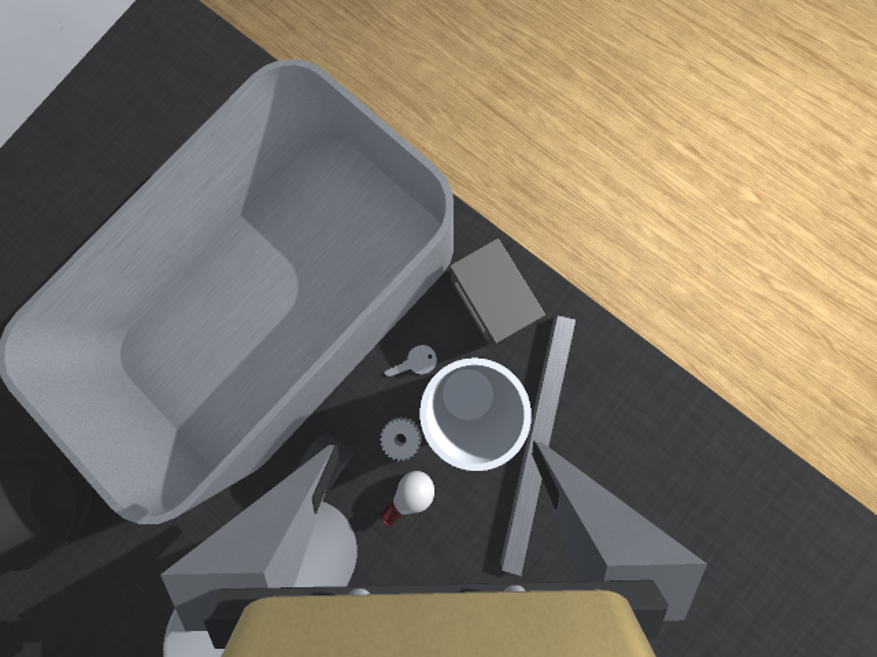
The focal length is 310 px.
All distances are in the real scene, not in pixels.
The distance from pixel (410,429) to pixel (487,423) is 6.4 centimeters.
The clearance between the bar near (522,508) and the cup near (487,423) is 3.2 centimeters.
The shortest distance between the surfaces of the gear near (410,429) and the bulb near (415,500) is 1.0 centimeters.
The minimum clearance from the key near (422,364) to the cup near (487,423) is 1.1 centimeters.
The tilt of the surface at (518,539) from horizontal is 0 degrees.
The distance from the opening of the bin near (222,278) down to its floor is 7.1 centimeters.
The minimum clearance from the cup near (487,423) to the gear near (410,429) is 2.5 centimeters.
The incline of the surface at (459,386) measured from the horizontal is 0 degrees.
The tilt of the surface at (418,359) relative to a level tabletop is 0 degrees.
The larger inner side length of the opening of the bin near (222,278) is 28.6 centimeters.
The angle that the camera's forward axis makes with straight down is 6 degrees.
